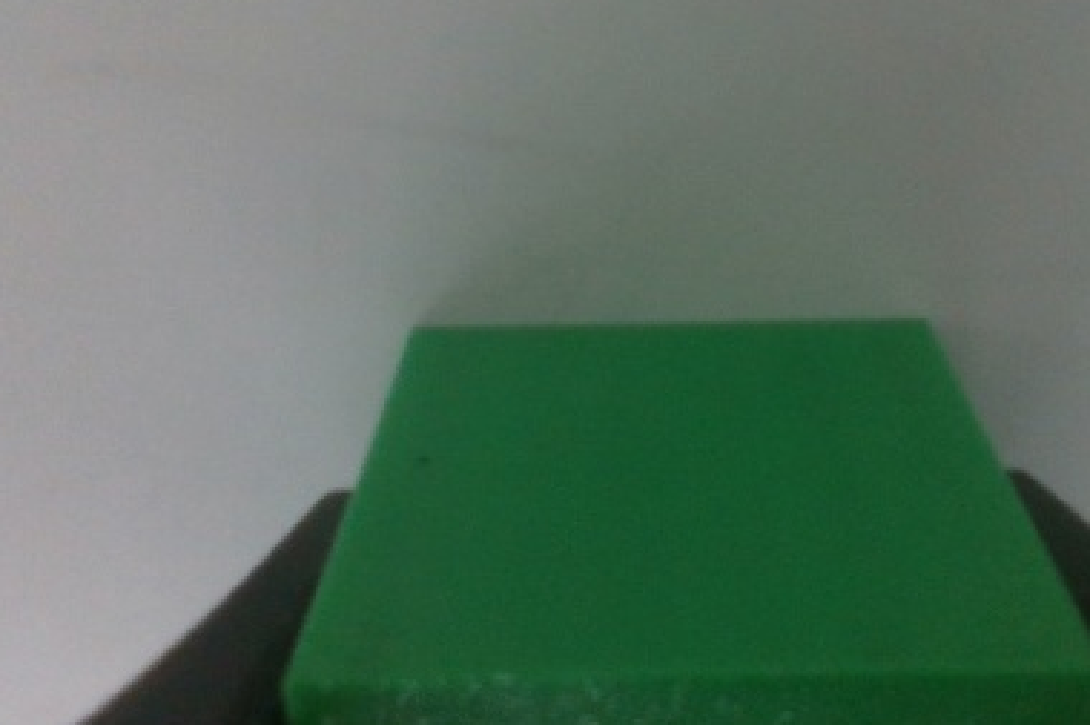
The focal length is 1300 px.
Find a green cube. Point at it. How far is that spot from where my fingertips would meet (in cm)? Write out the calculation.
Where the fingertips would meet: at (685, 603), depth ~ 11.9 cm
Green cube: at (689, 571), depth ~ 9.1 cm
Forward = object depth - fingertip depth = 9.1 - 11.9 = -2.8 cm
Right of the fingertips ~ -0.1 cm
Down from the fingertips ~ -1.0 cm
Total distance = sqrt(forward**2 + right**2 + down**2) = sqrt((-2.8)**2 + (-0.1)**2 + (-1.0)**2) = 3.0 cm
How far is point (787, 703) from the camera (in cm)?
8.2
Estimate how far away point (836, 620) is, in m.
0.087
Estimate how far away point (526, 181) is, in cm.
11.7
